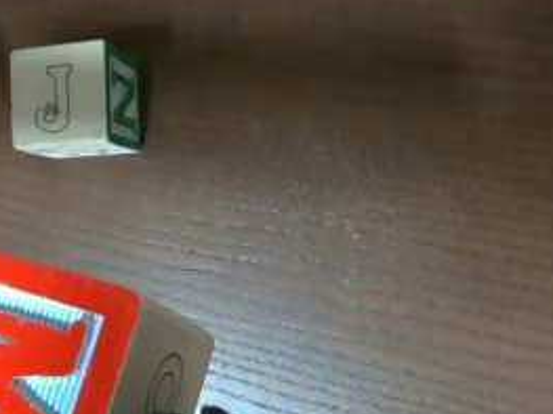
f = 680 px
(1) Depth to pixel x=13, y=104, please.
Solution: Roughly 18.8 centimeters from the viewpoint.
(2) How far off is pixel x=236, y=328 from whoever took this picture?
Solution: 20.9 centimeters.
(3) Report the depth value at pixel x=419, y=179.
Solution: 20.2 centimeters, roughly.
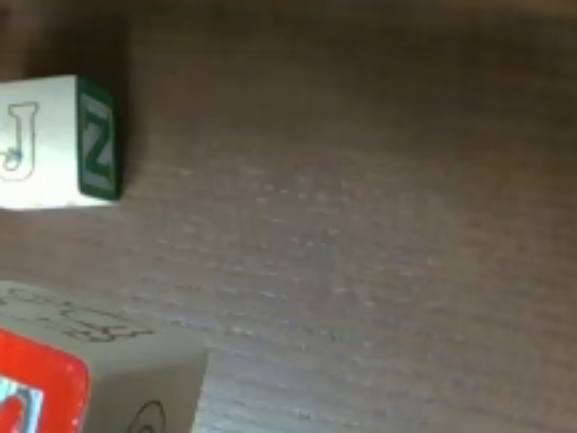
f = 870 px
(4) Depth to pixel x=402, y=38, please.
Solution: Roughly 22.4 centimeters from the viewpoint.
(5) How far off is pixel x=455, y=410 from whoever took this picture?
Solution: 21.7 centimeters.
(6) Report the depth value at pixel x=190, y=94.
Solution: 23.1 centimeters, roughly.
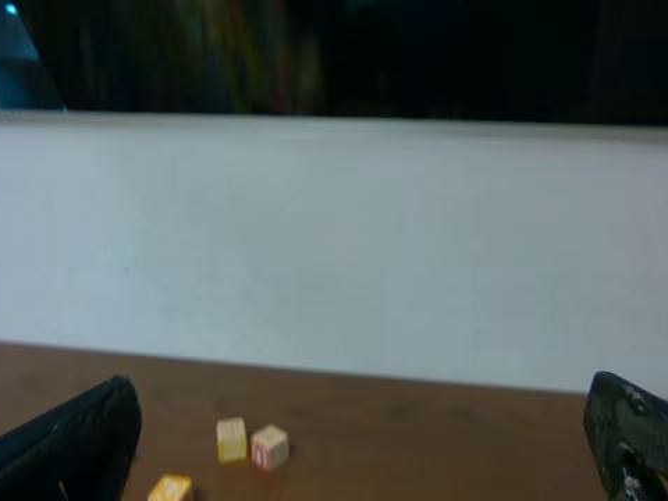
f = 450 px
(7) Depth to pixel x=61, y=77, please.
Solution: Roughly 68.9 centimeters from the viewpoint.
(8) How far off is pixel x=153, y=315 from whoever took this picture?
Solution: 71.6 centimeters.
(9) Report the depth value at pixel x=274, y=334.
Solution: 69.1 centimeters, roughly.
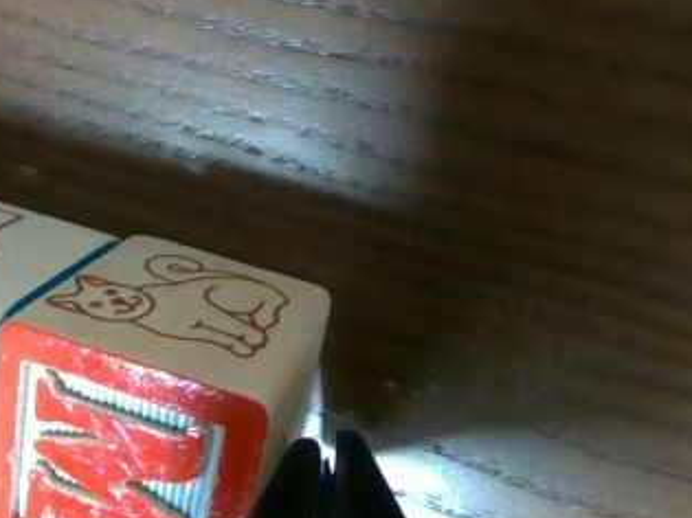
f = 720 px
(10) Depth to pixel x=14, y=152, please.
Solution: Roughly 9.7 centimeters from the viewpoint.
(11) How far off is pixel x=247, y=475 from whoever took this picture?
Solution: 7.7 centimeters.
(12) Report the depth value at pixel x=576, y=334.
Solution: 9.1 centimeters, roughly.
